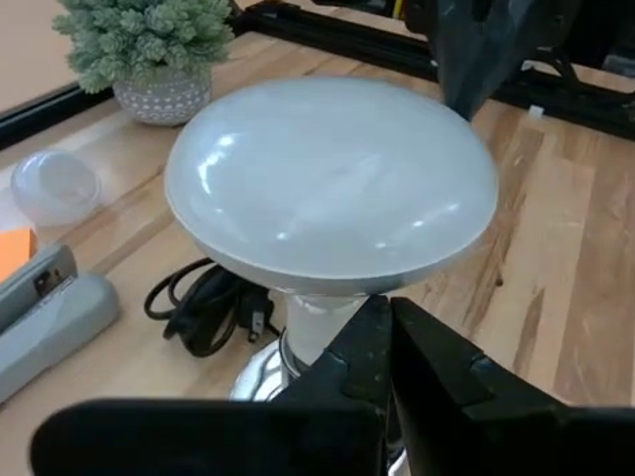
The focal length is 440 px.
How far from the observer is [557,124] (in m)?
0.486

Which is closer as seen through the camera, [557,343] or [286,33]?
[557,343]

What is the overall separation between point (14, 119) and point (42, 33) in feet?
0.893

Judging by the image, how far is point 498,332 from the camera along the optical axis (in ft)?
0.934

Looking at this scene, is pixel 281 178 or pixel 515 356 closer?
pixel 281 178

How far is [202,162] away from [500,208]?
31.5cm

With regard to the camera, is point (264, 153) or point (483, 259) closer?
point (264, 153)

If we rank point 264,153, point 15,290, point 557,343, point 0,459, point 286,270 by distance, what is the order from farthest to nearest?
point 557,343 > point 15,290 > point 0,459 > point 264,153 > point 286,270

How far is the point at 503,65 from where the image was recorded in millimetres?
162

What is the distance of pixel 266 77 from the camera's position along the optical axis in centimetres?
54.1

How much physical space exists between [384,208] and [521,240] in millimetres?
276

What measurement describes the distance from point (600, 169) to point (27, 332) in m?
0.495

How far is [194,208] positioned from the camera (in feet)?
0.391

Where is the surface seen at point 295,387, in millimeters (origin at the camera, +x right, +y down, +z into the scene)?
(-3, 21, 63)

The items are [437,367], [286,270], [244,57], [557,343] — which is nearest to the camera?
[437,367]

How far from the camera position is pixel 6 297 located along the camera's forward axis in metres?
0.251

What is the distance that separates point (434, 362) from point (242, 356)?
214 mm

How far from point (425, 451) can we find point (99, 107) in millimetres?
506

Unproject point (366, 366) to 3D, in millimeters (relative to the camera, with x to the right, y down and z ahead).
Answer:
(8, 20, 68)

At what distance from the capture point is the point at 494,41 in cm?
15.6

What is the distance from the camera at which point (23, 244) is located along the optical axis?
0.318m

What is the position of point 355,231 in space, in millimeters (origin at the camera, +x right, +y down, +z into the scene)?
(10, -2, 112)

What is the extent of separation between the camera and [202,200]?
0.393 feet
